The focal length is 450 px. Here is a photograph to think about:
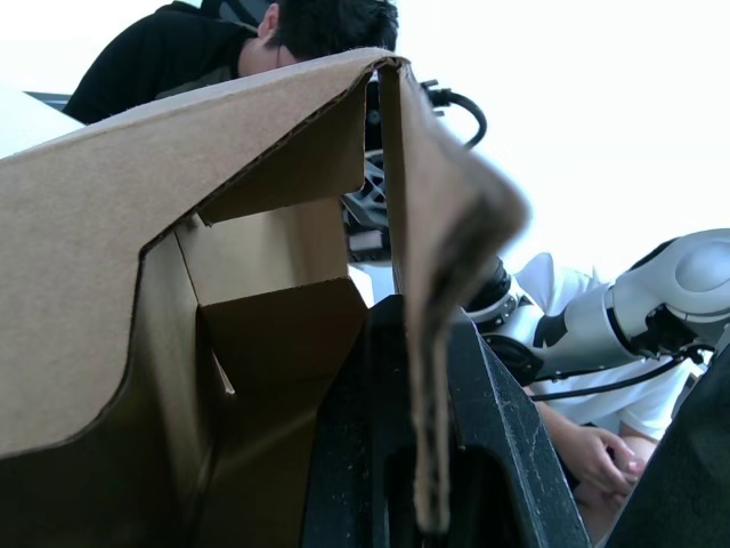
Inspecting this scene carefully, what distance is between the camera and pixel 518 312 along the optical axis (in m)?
0.399

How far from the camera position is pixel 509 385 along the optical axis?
0.069 m

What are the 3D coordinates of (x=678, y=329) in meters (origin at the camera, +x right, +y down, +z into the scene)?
(0.207, 0.037, 0.295)

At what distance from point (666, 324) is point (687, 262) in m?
0.043

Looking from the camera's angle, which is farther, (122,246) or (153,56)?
(153,56)

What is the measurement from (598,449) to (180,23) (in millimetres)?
1140

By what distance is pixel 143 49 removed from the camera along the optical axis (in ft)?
2.877

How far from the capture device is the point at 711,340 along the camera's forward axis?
0.944ft

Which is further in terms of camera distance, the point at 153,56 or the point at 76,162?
the point at 153,56

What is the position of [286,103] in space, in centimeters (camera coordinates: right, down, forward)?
(-1.0, -2.1, 5.5)

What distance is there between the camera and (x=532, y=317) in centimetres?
39.5

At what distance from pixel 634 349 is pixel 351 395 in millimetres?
319

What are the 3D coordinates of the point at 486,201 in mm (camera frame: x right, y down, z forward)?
(16, -10, 61)

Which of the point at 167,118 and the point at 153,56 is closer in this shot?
the point at 167,118

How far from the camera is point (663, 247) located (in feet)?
1.043

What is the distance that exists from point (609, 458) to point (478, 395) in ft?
3.009

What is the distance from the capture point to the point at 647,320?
0.305 meters

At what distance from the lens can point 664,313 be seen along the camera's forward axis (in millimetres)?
297

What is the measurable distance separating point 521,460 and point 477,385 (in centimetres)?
1.2

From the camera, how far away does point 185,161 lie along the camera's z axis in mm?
54
